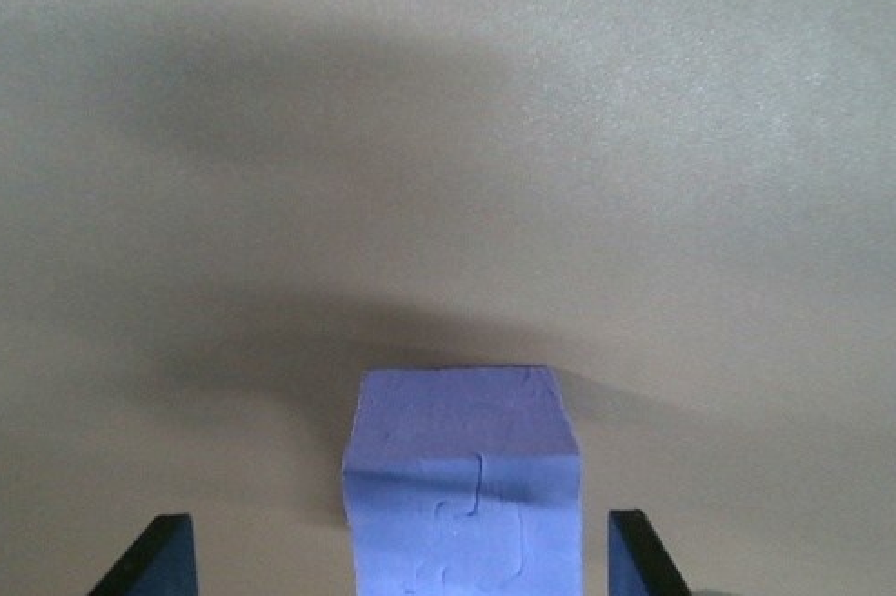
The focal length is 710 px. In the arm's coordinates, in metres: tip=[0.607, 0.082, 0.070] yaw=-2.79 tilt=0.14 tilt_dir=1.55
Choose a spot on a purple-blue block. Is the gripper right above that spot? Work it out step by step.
Purple-blue block: at (464, 507)
Where the gripper would land: (409, 482)
Error right in the picture ~ 0.014 m
Error up in the picture ~ -0.008 m
Picture right, in the arm's axes = (cos(yaw), sin(yaw)) = (cos(-2.79), sin(-2.79)) = (-0.939, -0.344)
Picture up, in the arm's axes = (-sin(yaw), cos(yaw)) = (0.344, -0.939)
Move = error right * picture right + error up * picture up = 0.014 * (-0.939, -0.344) + (-0.008) * (0.344, -0.939) = (-0.016, 0.003) m
Target = tip + move = (0.607, 0.082) + (-0.016, 0.003) = (0.591, 0.085) m
Distance to move = sqrt((-0.016)**2 + 0.003**2) = 0.016 m
Lined up (within 0.02 m)? 0.016 < 0.02, so yes
